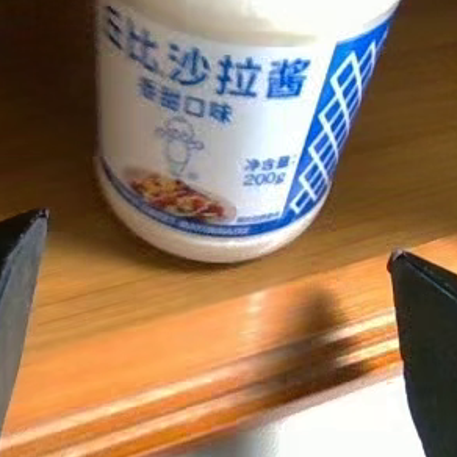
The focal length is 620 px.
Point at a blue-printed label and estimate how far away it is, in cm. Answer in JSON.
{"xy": [223, 135], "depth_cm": 10.6}
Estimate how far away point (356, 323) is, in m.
0.13
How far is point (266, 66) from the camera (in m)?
0.10
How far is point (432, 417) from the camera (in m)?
0.10
